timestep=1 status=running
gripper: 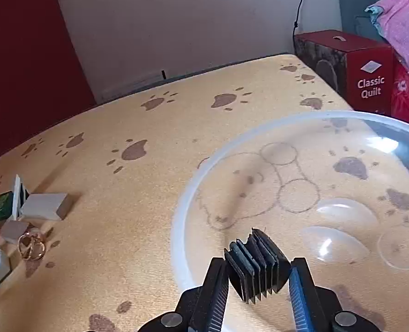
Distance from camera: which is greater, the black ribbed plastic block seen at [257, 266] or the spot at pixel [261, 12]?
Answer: the spot at pixel [261, 12]
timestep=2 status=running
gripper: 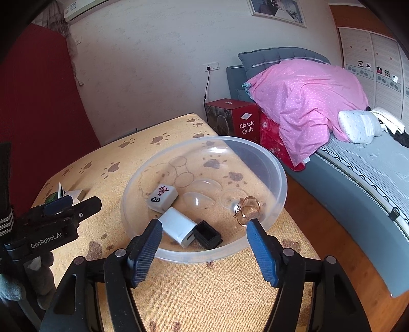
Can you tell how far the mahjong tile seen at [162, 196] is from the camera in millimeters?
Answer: 210mm
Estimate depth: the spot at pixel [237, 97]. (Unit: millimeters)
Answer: 1465mm
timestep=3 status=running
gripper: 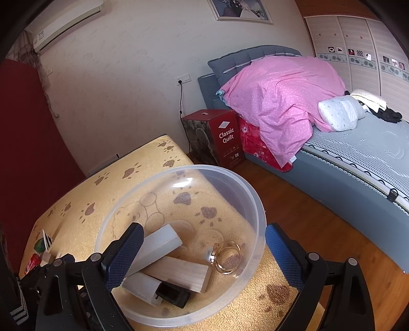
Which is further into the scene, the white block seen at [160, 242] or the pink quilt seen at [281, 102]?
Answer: the pink quilt
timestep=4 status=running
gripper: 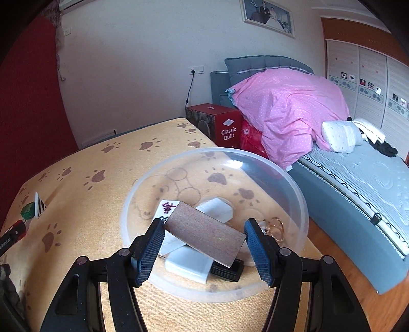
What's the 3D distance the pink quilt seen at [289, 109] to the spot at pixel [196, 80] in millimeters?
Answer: 1032mm
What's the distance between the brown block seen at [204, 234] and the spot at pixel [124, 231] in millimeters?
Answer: 97mm
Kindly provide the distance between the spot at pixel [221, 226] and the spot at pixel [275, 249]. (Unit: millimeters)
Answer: 44mm
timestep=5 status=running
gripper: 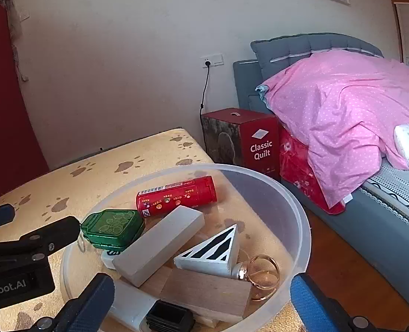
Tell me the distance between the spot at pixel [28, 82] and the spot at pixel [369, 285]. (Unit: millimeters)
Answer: 2331mm
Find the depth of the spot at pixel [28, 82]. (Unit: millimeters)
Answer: 1199mm
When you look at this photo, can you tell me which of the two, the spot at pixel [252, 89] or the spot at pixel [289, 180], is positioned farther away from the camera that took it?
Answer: the spot at pixel [252, 89]
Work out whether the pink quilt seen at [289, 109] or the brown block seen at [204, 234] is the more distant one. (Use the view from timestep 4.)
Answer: the pink quilt
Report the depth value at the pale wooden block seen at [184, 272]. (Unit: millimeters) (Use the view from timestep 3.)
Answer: 137mm
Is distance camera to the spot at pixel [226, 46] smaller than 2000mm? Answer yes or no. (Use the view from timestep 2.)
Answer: yes
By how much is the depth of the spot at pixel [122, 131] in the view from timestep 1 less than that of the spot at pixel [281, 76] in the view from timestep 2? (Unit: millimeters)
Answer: 582mm
